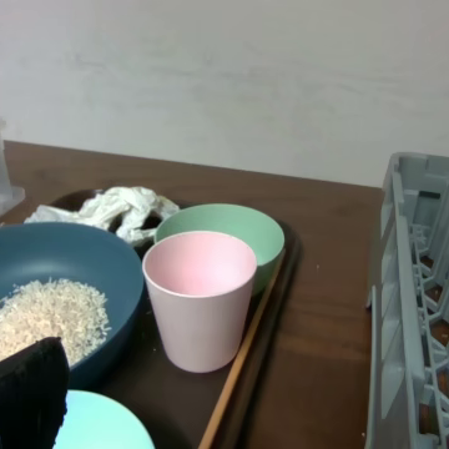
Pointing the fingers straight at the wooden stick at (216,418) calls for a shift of 2.8cm left and 15.1cm down.
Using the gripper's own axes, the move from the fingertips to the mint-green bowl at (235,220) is 2.6cm left, 10.3cm down and 31.6cm forward.
